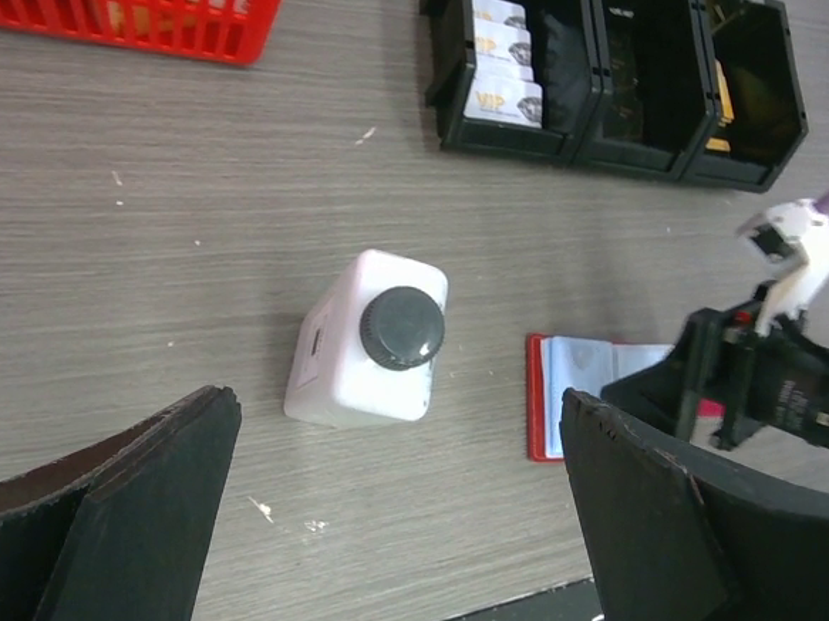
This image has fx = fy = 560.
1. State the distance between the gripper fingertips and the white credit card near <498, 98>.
Roughly 39.5 centimeters.
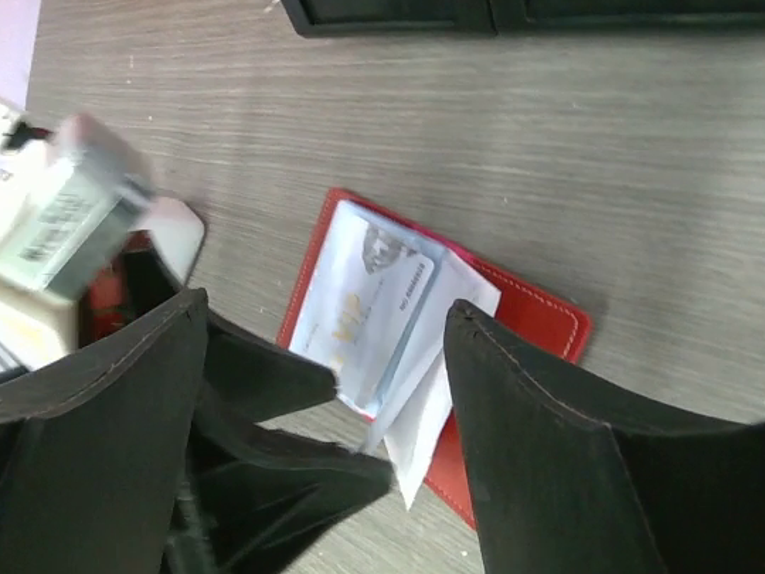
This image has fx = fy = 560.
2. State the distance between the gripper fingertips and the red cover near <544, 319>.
Roughly 12.3 centimeters.
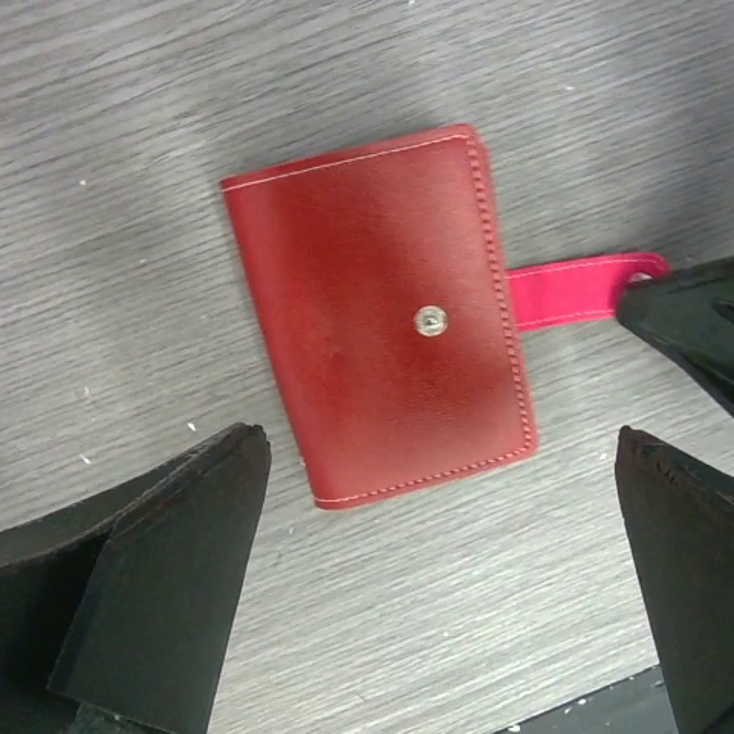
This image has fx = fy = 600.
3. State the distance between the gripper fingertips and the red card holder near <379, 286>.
Roughly 5.1 centimeters.
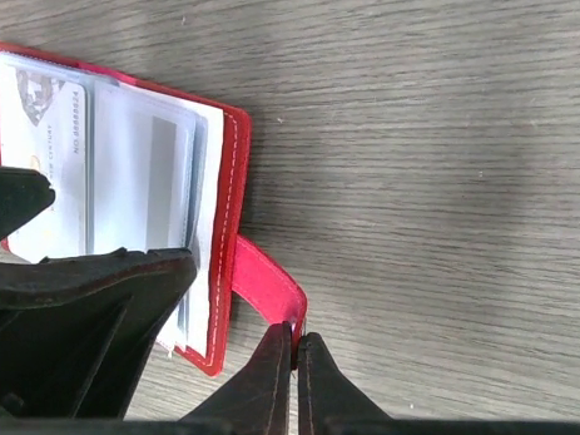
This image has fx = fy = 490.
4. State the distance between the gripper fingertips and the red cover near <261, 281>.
Roughly 2.5 centimeters.
